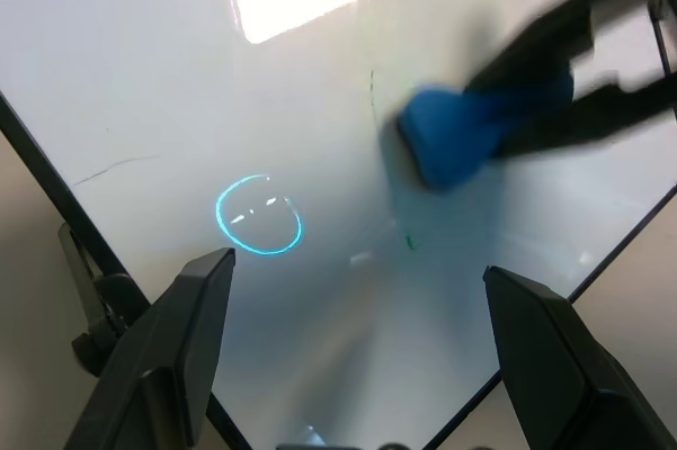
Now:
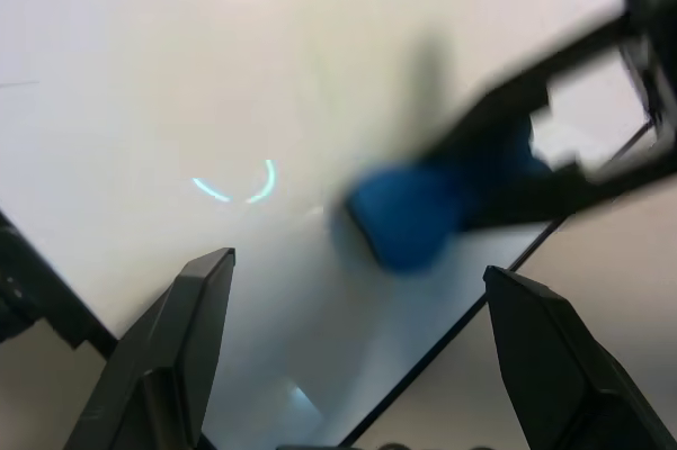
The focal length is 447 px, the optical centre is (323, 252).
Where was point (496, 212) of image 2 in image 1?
moved
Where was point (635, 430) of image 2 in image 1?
on the gripper
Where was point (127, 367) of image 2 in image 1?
on the gripper
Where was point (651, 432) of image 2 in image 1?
on the gripper
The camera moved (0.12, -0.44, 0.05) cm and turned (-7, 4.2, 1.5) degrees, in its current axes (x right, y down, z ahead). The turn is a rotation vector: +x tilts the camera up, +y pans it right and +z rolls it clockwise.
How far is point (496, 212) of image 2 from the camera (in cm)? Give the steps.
Match in image 1: it moved, so can't triangulate
Depth: about 16.3 cm
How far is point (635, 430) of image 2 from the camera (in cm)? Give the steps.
Match in image 1: it moves with the camera, so can't triangulate
Depth: about 7.3 cm
